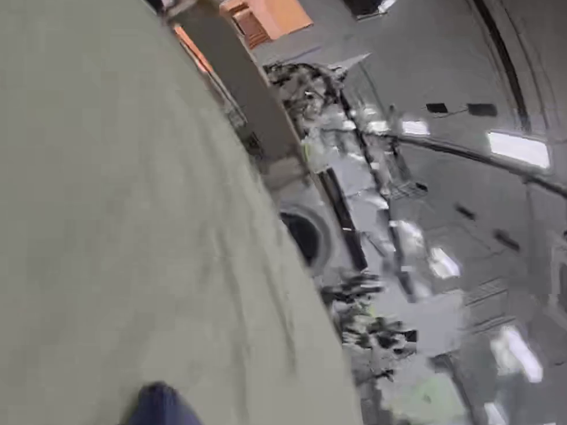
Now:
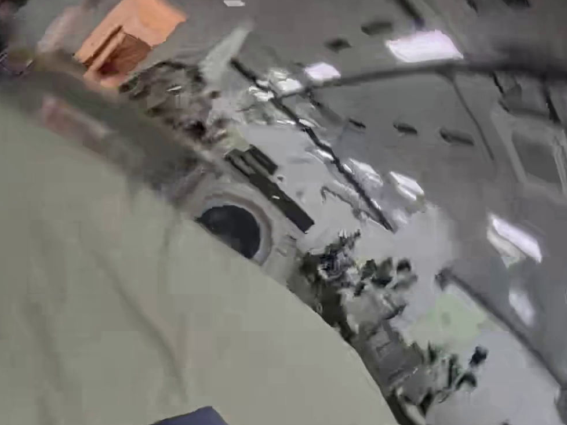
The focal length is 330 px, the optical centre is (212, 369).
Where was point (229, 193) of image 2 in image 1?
[307, 206]
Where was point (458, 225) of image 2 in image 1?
[472, 320]
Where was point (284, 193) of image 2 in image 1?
[354, 227]
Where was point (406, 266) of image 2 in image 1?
[412, 336]
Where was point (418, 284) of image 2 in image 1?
[416, 358]
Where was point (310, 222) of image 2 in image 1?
[364, 264]
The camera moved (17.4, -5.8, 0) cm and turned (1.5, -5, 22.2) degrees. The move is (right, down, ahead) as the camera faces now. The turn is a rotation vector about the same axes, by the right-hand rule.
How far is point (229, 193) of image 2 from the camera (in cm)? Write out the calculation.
Match in image 1: (307, 206)
Lens distortion: too large to triangulate
Depth by eye ≈ 140.2 cm
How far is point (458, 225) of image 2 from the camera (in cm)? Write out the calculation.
Match in image 1: (472, 320)
Lens distortion: too large to triangulate
Depth by eye ≈ 533.8 cm
